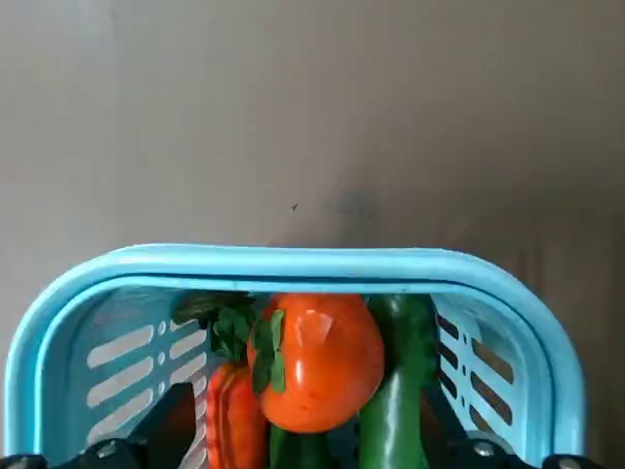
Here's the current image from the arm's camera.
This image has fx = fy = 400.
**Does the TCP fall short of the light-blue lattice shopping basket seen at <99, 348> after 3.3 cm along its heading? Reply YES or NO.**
NO.

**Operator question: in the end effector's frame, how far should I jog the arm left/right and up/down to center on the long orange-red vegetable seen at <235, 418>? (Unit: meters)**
Left by 0.05 m, down by 0.06 m.

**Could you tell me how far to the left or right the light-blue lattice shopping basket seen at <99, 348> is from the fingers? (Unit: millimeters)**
Left by 95 mm.

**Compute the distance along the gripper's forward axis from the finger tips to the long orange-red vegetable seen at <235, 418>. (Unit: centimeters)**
8 cm.

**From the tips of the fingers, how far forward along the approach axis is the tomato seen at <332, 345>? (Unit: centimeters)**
5 cm.

